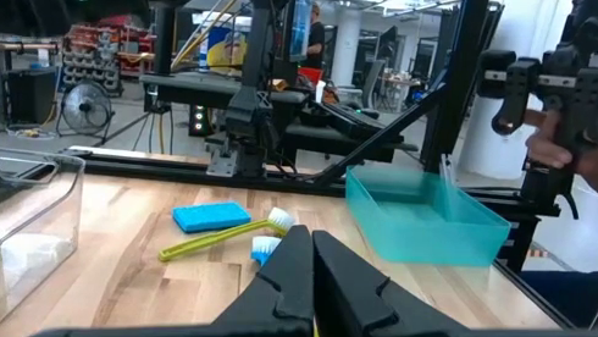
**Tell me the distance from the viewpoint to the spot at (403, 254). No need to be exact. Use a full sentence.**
Judging by eye, the spot at (403, 254) is 0.55 metres from the camera.

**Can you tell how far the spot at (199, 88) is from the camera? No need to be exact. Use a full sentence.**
The depth of the spot at (199, 88) is 0.99 metres.

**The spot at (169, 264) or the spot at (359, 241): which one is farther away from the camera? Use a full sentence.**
In this photo, of the spot at (169, 264) and the spot at (359, 241), the more distant one is the spot at (359, 241).

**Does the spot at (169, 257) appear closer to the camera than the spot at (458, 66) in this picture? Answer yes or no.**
yes

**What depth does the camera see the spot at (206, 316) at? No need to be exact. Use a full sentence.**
Looking through the camera, the spot at (206, 316) is about 0.37 metres away.

